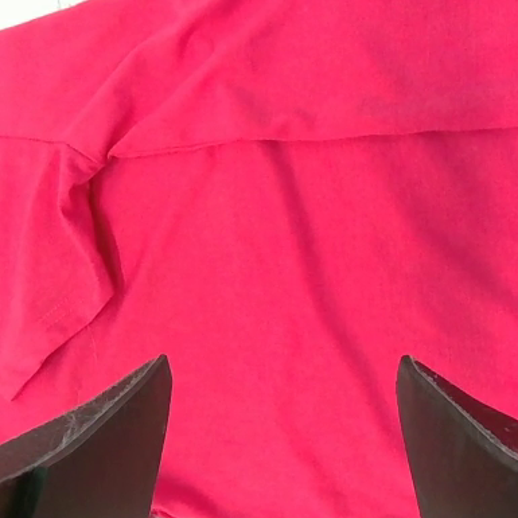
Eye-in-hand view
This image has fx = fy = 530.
1. Gripper aimed at the red cloth at (283, 183), within 2 cm?
Nope.
2. How much more must the gripper move forward for its fingers to be level with the red cloth at (283, 183) in centimetres?
About 14.9 cm.
